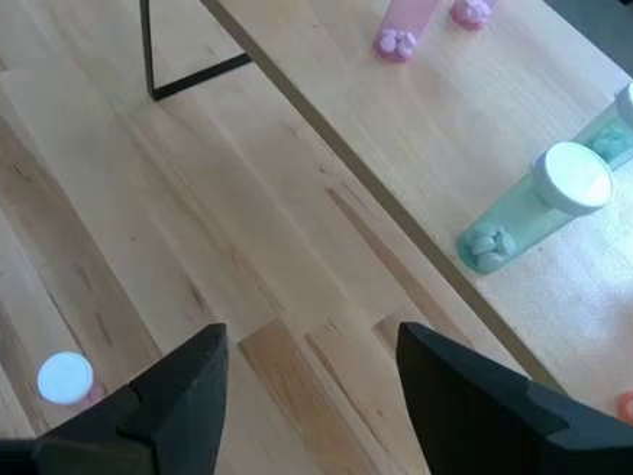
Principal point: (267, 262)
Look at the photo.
**Question:** Give three numbers, x, y, z, in inches: the position of the pink bottle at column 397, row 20 relative to the camera, with axes x forward, y left, z up.
**Answer:** (10.3, -2.7, 5.3)

